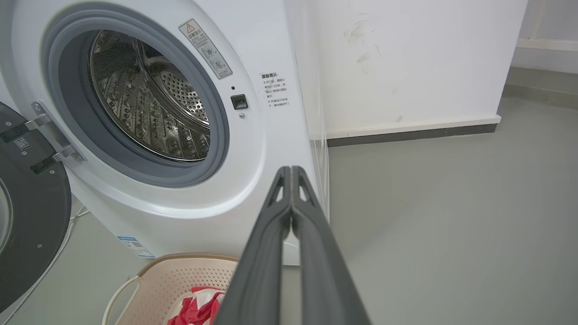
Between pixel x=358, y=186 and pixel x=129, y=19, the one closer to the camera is pixel x=129, y=19.
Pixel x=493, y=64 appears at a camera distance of 29 inches.
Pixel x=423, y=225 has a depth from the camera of 25 inches.
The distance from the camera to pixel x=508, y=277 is 19 inches.
